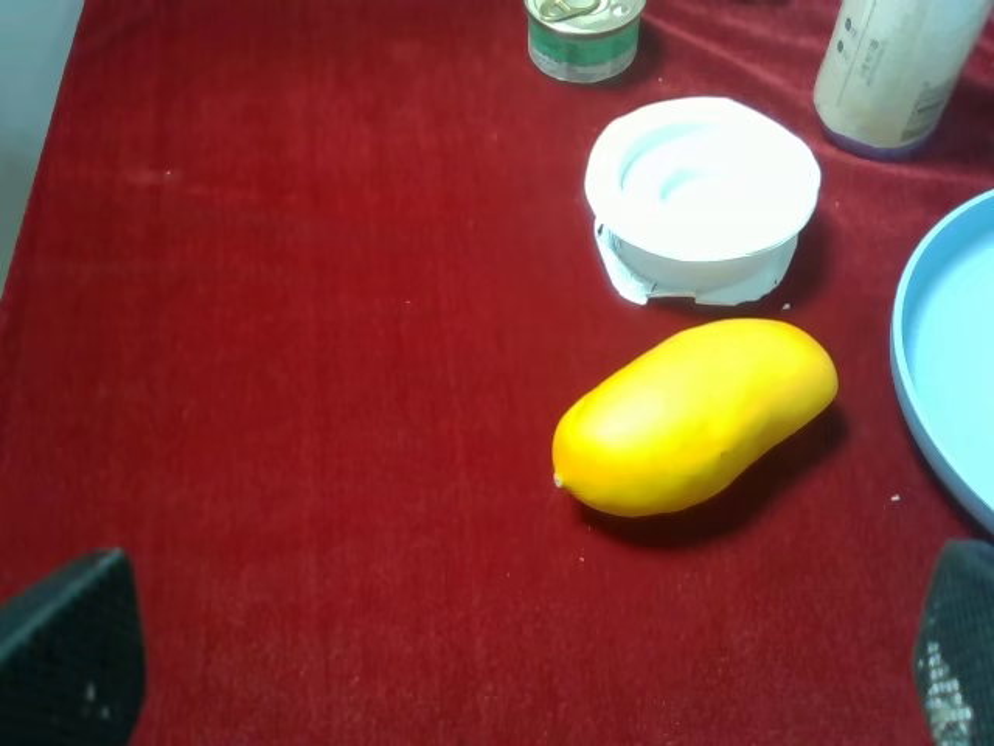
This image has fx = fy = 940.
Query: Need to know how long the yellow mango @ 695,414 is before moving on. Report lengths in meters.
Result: Around 0.114 meters long.
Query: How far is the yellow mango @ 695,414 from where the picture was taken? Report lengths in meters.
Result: I'd estimate 0.342 meters.
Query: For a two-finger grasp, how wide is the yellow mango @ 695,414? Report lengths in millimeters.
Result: About 58 millimeters, judging by the image.
